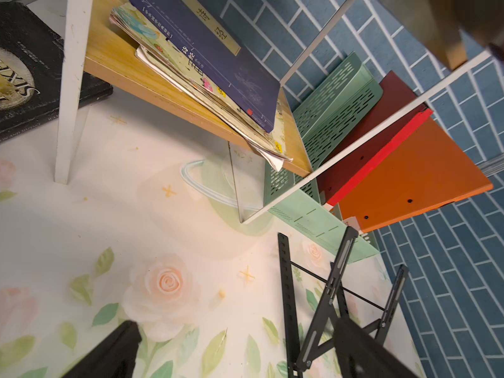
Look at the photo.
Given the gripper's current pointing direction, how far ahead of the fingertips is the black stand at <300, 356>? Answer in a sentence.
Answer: It's 132 mm.
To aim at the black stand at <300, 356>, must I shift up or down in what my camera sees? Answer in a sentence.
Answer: Go down to aim at the black stand at <300, 356>.
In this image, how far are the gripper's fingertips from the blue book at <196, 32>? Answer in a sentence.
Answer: I estimate 269 mm.
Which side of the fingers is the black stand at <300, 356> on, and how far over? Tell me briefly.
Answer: Roughly 102 mm right.
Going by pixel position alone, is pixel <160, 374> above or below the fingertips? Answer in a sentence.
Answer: Pixel <160, 374> appears below the fingertips in the 2D image.
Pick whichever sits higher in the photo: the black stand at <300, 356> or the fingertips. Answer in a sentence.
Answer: In the photo, the fingertips appear higher than the black stand at <300, 356>.
